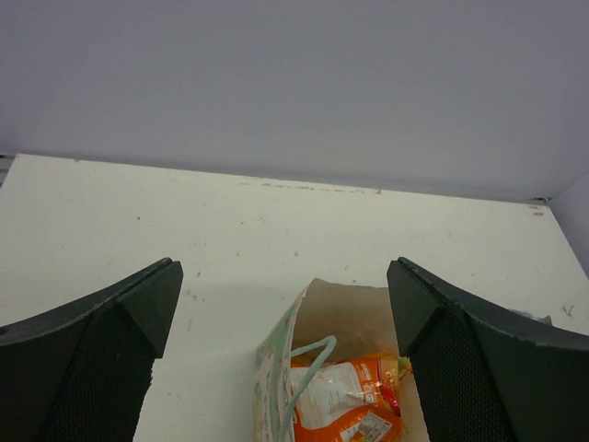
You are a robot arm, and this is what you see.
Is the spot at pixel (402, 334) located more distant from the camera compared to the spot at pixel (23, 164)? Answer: No
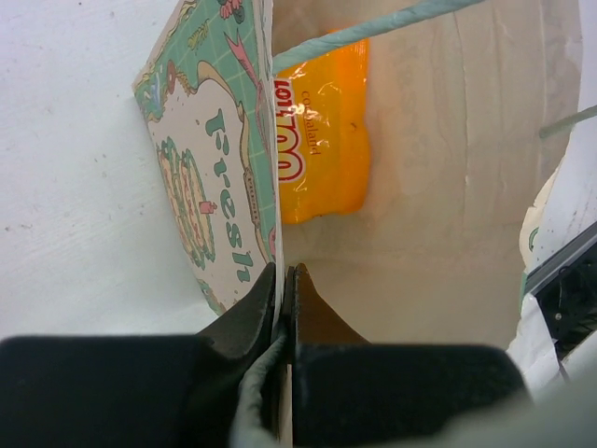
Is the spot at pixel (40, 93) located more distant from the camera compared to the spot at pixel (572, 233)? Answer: No
